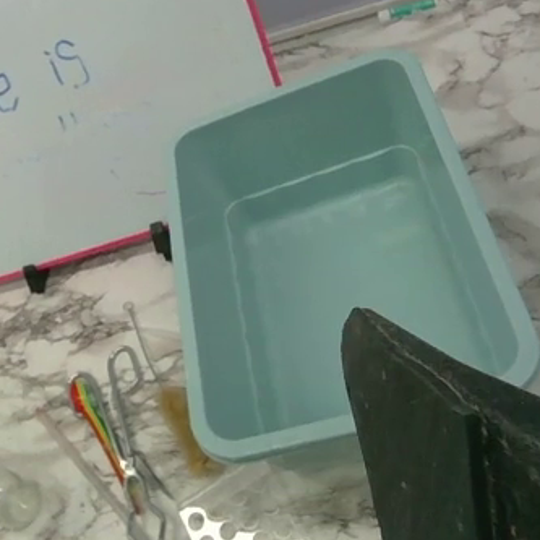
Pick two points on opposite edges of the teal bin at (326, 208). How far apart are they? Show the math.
Physical size ≈ 21.0 cm
Edge pixels: (179, 302), (481, 209)
Apparent size = √((481 − 179)² + (302 − 209)²) = 316 px
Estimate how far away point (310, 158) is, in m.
0.631
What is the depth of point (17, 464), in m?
0.670
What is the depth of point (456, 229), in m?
0.514
